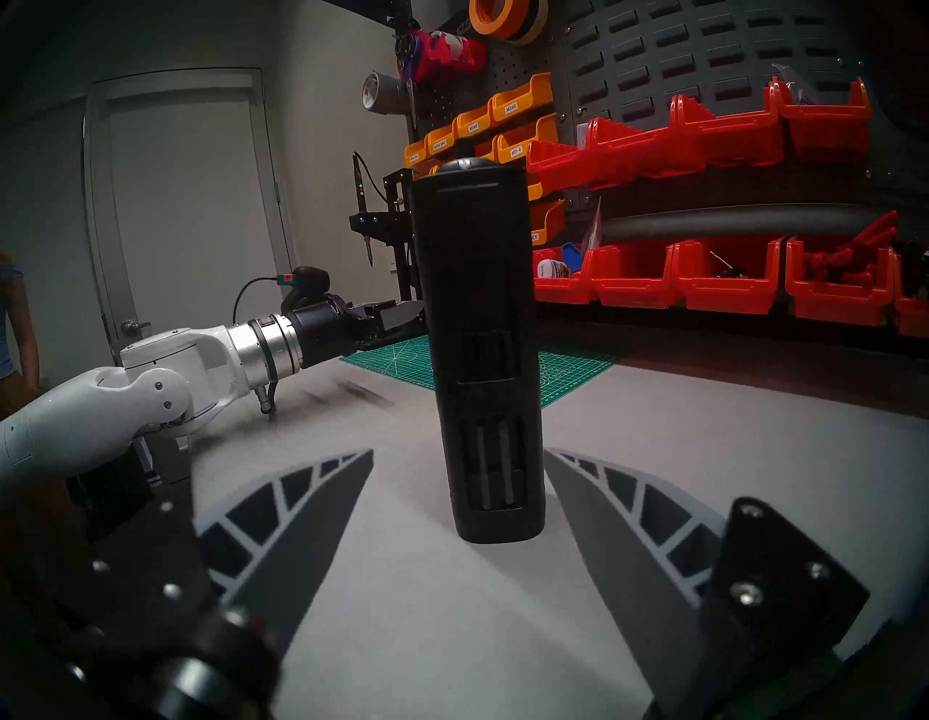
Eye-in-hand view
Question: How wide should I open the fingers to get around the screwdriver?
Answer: 52 mm

